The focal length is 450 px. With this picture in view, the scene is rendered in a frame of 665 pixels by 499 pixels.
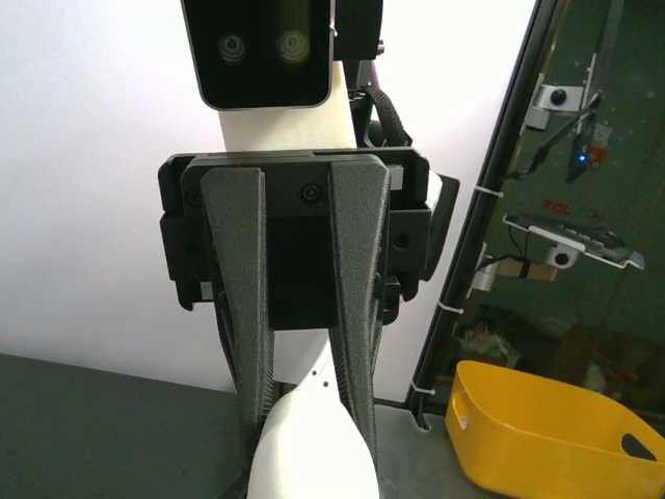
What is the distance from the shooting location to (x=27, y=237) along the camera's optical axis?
2.192ft

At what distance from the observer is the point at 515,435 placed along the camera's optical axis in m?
0.618

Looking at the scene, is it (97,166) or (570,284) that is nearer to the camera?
(97,166)

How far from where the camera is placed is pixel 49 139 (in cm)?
64.2

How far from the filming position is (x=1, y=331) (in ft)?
2.269

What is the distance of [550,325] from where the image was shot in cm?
303.9

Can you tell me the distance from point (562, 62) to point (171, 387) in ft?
8.695

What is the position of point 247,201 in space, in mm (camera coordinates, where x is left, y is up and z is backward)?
(27, 15, -143)

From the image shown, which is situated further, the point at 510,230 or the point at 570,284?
the point at 570,284

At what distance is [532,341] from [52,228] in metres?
3.047

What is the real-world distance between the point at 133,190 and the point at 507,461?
667 mm

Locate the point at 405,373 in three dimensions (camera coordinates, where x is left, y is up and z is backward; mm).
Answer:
(-132, -226, -825)

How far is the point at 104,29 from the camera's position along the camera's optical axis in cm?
61.9

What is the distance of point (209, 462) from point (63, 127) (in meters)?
0.514

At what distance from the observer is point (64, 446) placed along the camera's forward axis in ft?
1.737

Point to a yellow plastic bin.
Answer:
(554, 426)

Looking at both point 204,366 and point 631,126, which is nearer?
point 204,366

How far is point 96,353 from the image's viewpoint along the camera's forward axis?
71.9cm
